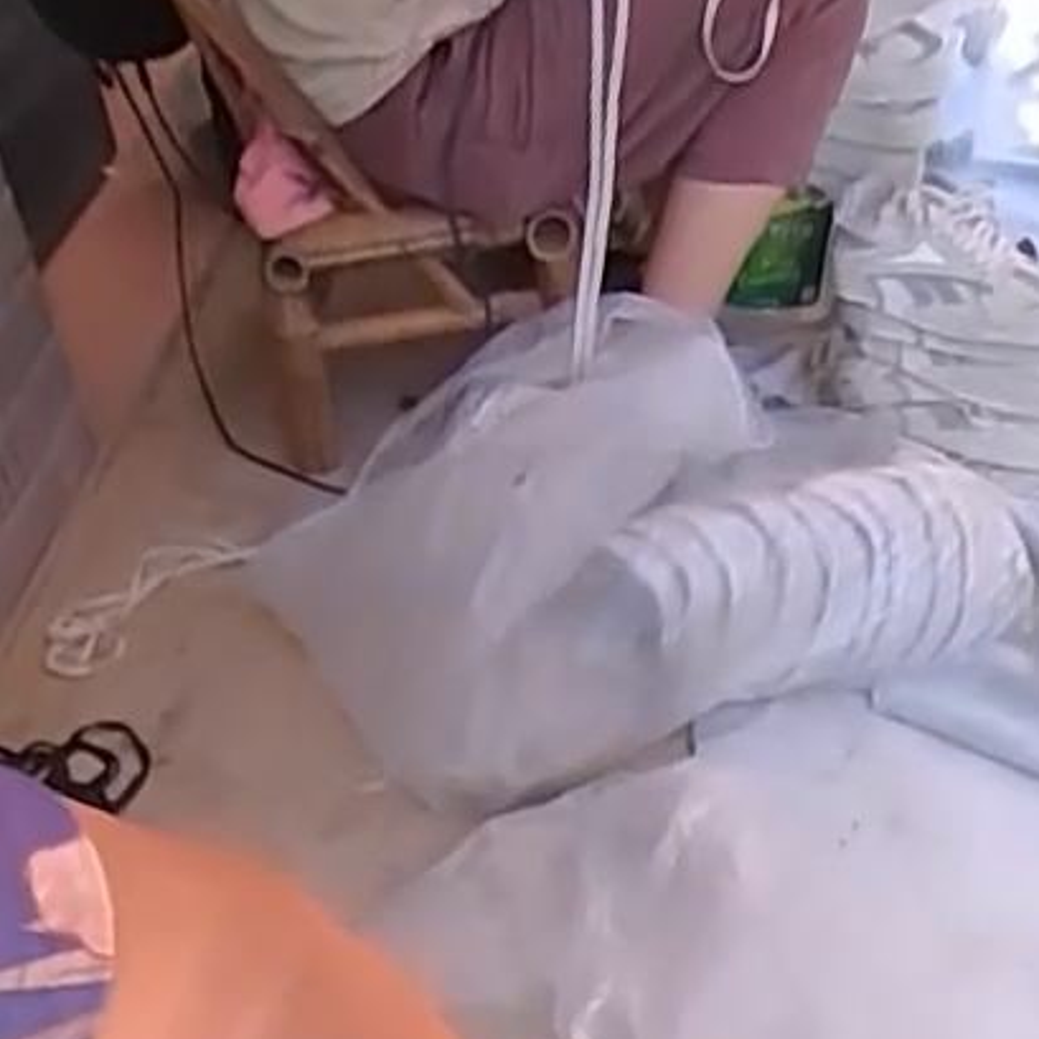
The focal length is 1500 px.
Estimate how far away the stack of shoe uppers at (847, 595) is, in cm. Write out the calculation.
Edges: (644, 622), (1025, 543)
Actual size ≈ 28.7 cm
Apparent size = √((1025 - 644)² + (622 - 543)²) = 389 px
Distance = focal length · actual size / apparent size = 1500 · 28.7 / 389 = 110.7 cm
